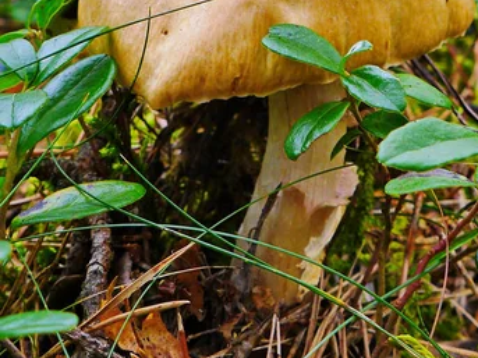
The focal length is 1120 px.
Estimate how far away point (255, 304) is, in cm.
23.6
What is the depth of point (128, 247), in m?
0.234
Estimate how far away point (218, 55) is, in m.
0.205
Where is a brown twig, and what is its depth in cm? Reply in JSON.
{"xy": [91, 308], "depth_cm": 21.7}
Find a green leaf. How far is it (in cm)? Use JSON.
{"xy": [81, 202], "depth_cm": 19.8}
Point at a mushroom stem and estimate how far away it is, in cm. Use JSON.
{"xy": [301, 199], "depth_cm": 23.8}
